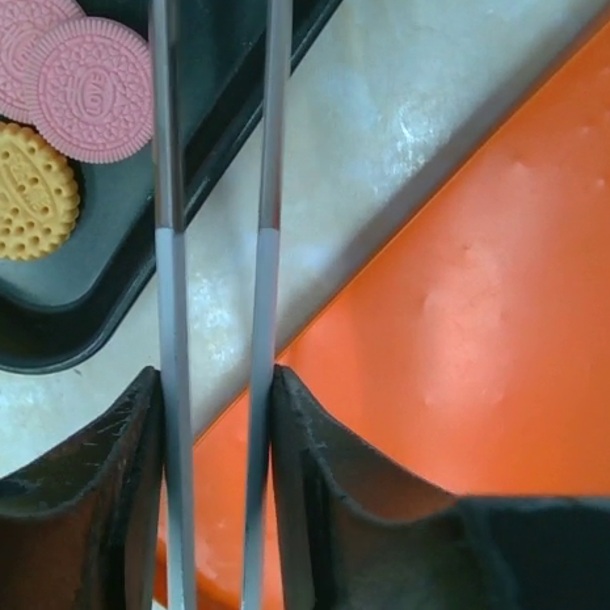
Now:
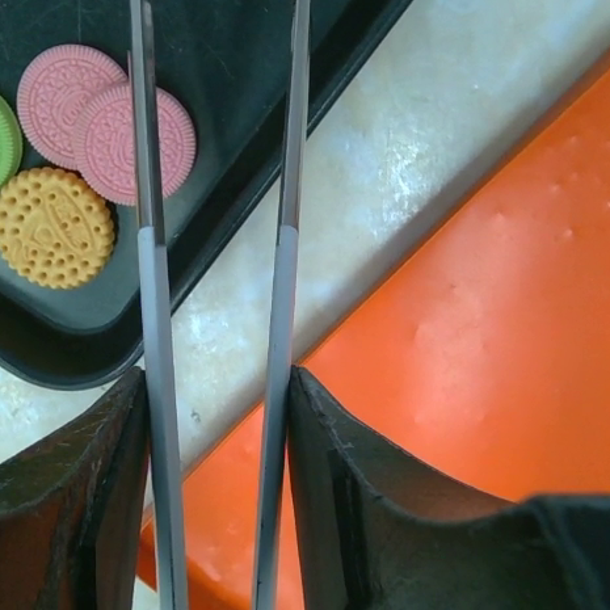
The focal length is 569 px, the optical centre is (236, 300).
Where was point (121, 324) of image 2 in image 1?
[92, 301]
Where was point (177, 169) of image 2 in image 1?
[146, 120]
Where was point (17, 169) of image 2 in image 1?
out of view
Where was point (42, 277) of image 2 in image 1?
[0, 248]
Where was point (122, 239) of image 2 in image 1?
[89, 203]
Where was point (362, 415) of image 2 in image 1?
[365, 396]
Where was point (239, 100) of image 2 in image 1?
[214, 36]
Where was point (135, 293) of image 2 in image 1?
[106, 267]
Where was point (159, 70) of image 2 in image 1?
[121, 4]
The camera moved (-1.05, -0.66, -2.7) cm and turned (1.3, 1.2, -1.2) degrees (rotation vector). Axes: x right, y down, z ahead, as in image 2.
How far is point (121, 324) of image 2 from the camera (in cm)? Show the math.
In image 1: (92, 301)
Lens distortion: small
Corrected for the turn = (92, 301) rotated by (-1.3, -1.2, 1.2) degrees = (79, 311)
Parallax in x = 79 - 121 = -42 px
Pixels from centre = 79 - 236 = -157 px
Depth = (focal length * move right - pixels from centre * move ahead) / parallax = (569 * (-1.05) - (-157) * (-2.7)) / (-42) = (-597.45 - 423.9) / (-42) = -1021.35 / (-42) = 24.3 cm
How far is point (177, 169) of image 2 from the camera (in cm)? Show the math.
In image 1: (146, 120)
Lens distortion: small
Corrected for the turn = (146, 120) rotated by (-1.3, -1.2, 1.2) degrees = (138, 132)
Parallax in x = 138 - 177 = -39 px
Pixels from centre = 138 - 236 = -98 px
Depth = (focal length * move right - pixels from centre * move ahead) / parallax = (569 * (-1.05) - (-98) * (-2.7)) / (-39) = (-597.45 - 264.6) / (-39) = -862.05 / (-39) = 22.1 cm
